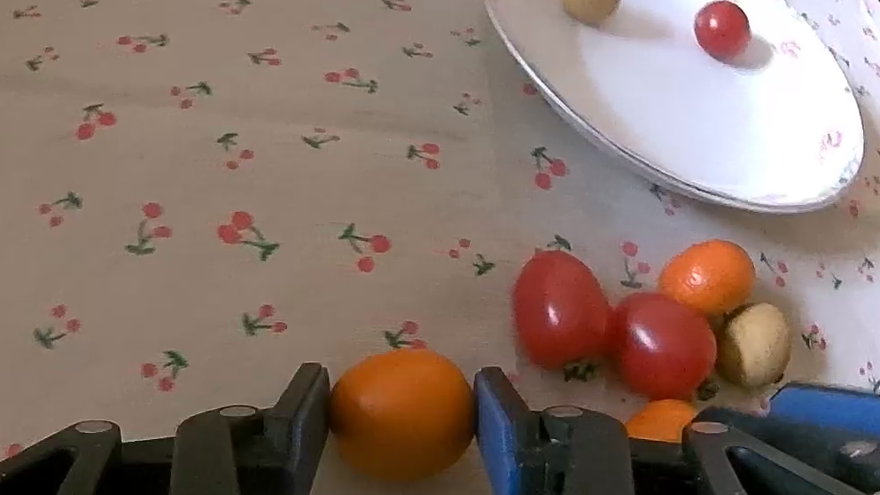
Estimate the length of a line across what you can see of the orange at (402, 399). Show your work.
Physical size ≈ 3.1 cm
Edges: (402, 348), (402, 483)
Size in pixels = 483 - 348 = 135 px
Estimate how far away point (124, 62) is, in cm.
22.7
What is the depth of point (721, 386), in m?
0.203
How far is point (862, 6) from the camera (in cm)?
38.6
